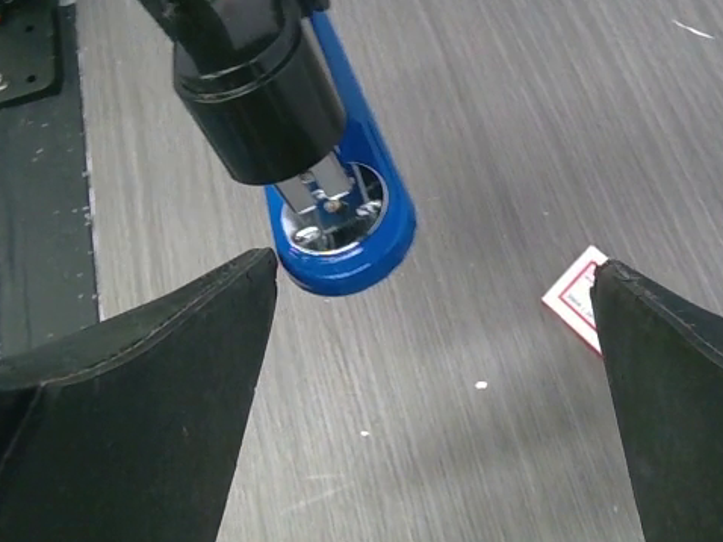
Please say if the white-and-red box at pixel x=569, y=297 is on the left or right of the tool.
Right.
